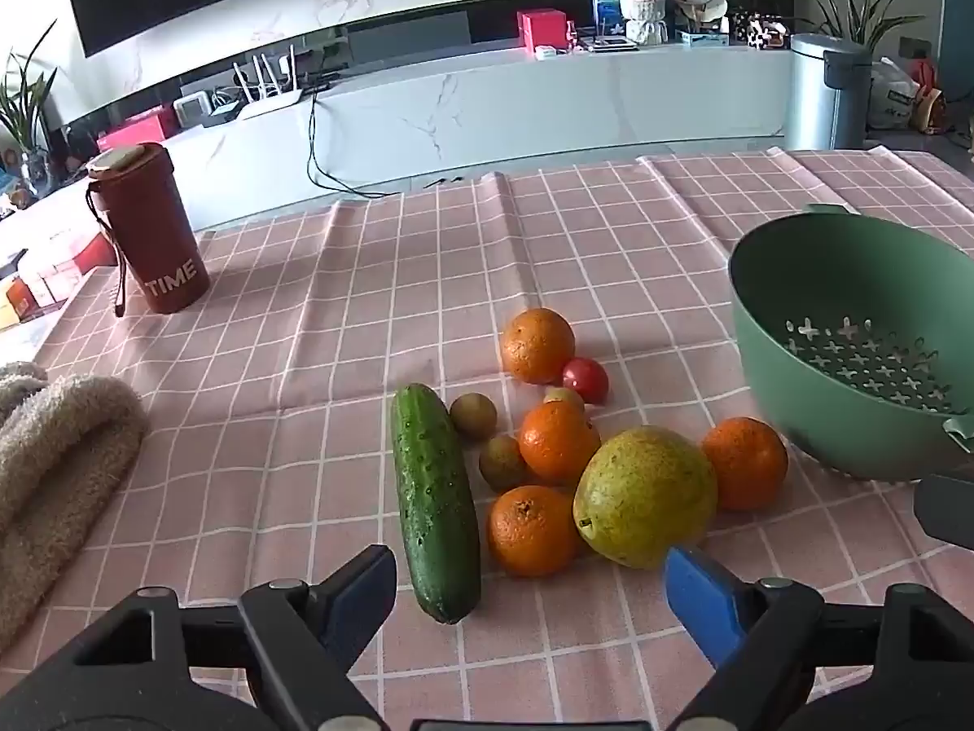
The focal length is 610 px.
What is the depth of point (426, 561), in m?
0.260
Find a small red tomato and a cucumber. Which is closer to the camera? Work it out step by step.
Small red tomato: pixel (585, 380), depth ≈ 35.0 cm
Cucumber: pixel (436, 501), depth ≈ 27.7 cm
Compare the depths: 27.7 < 35.0
Answer: cucumber
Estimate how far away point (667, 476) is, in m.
0.245
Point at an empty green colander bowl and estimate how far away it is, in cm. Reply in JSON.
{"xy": [885, 347], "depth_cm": 37.3}
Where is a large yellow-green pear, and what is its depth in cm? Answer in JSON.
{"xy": [642, 495], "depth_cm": 24.3}
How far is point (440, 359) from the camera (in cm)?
40.4
